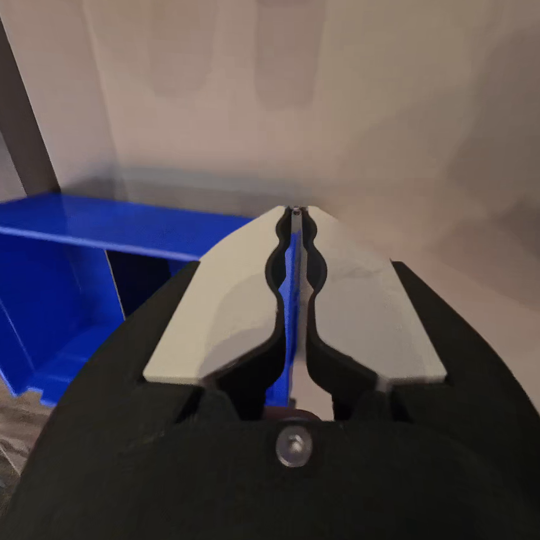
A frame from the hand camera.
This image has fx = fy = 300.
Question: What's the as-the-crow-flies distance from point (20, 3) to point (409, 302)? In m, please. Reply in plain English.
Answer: The actual distance between point (20, 3) and point (409, 302) is close to 0.368 m.

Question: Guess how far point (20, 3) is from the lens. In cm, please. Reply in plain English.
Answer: In camera coordinates, point (20, 3) has a depth of 24.3 cm.

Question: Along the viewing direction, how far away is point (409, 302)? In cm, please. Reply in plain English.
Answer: Point (409, 302) appears at a camera distance of 7.9 cm.

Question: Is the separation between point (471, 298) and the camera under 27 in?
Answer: Yes.

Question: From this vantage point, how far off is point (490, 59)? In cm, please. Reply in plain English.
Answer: From the lens, point (490, 59) is about 17.5 cm away.

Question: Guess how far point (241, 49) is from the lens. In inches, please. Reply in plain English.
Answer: The range from the camera to point (241, 49) is 8.5 in.

